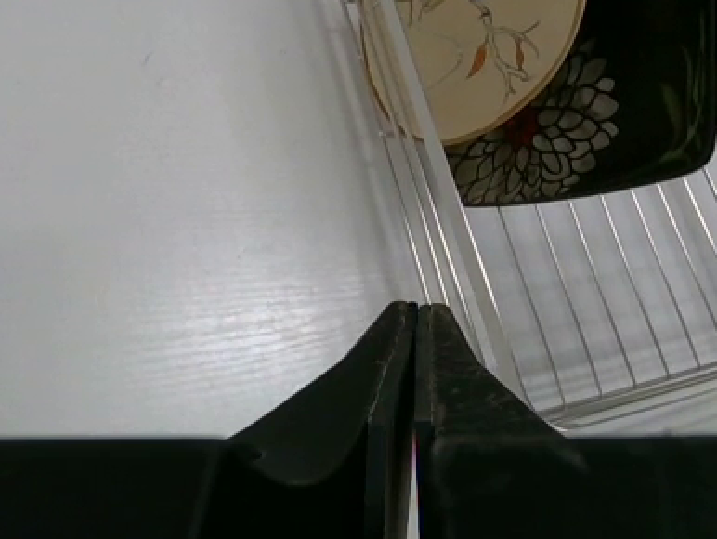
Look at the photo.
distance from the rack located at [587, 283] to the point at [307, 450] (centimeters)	45.6
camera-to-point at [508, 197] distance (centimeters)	42.6
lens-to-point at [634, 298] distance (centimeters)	51.1
